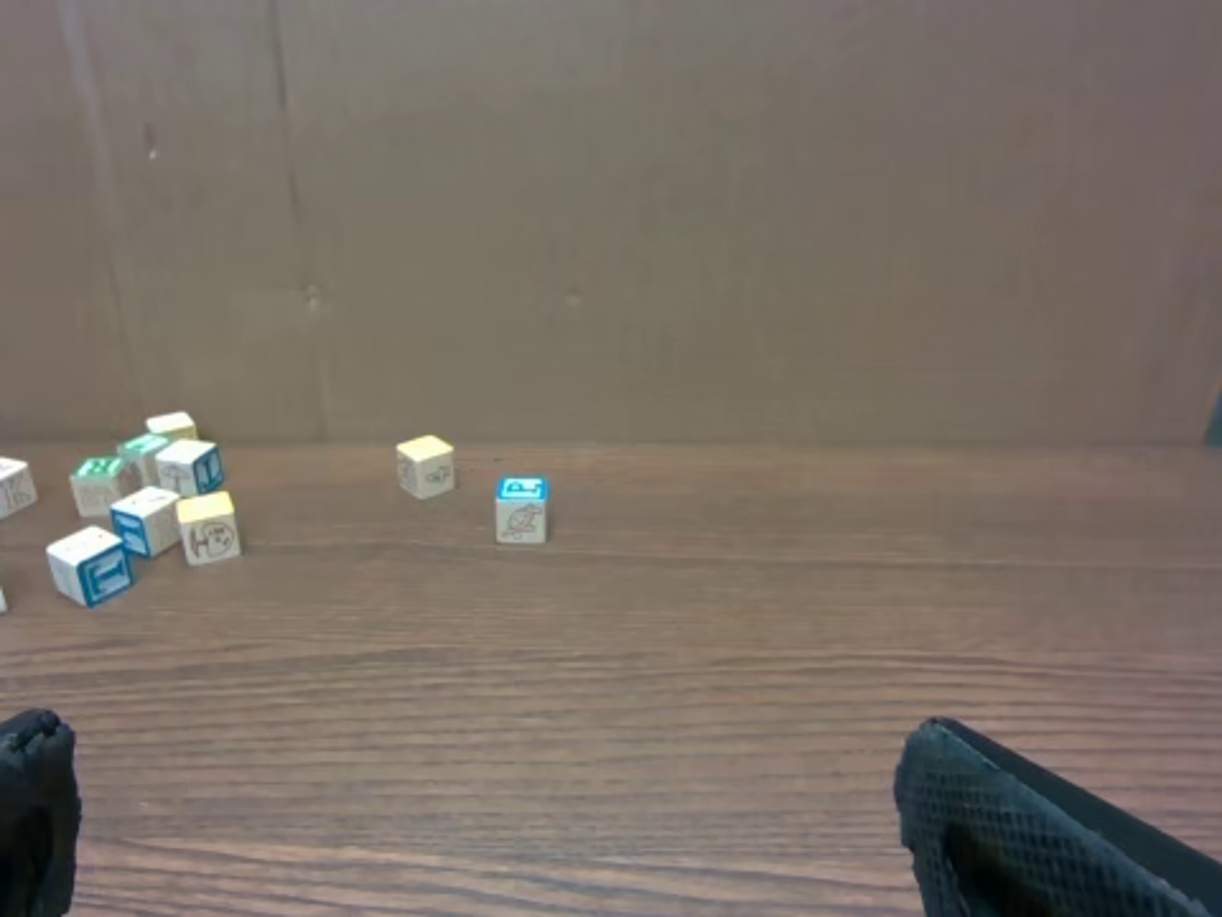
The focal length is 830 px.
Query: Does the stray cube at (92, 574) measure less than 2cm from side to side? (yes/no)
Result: no
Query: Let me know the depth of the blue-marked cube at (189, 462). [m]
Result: 0.545m
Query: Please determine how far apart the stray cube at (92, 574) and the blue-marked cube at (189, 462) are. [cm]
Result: 11.8cm
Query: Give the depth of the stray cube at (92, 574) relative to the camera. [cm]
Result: 44.4cm
